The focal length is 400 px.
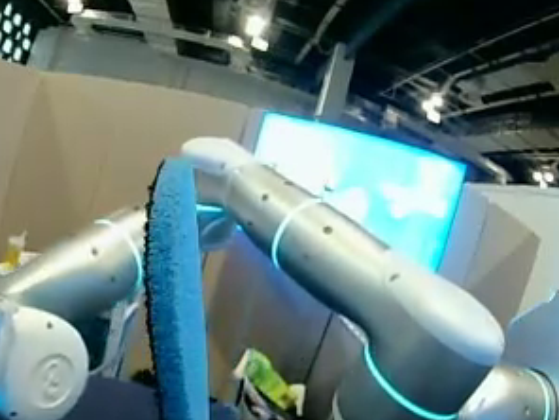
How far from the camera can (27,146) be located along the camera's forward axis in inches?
92.17

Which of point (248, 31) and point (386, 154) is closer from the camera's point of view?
point (386, 154)

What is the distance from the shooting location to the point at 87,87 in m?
2.360

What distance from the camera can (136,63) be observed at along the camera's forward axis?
21.390ft

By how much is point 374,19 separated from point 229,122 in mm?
3487

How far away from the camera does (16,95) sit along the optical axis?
222.4 centimetres

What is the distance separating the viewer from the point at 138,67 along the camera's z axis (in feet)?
21.431

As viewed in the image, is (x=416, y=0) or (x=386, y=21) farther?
(x=386, y=21)

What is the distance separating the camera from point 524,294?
104.05 inches

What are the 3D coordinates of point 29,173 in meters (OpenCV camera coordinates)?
(-1.663, -0.325, 2.336)

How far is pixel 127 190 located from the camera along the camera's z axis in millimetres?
2334

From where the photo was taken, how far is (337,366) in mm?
2117

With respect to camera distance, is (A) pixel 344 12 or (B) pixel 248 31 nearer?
(A) pixel 344 12

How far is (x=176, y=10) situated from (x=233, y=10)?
1.016 m

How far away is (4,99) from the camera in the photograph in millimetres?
2149

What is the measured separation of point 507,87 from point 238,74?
4.414m

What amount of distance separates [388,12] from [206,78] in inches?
135.85

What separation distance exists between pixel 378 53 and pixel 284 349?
5117mm

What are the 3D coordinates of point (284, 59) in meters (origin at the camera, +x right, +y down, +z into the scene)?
(0.177, -2.657, 6.728)

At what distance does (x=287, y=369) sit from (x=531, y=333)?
1918 mm

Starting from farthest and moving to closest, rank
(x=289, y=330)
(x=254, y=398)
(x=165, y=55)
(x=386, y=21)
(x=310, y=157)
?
(x=165, y=55)
(x=386, y=21)
(x=289, y=330)
(x=310, y=157)
(x=254, y=398)

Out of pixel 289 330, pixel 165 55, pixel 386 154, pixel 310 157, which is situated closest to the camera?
pixel 386 154

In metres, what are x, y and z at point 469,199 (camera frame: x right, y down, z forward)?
(1.221, -0.120, 2.370)
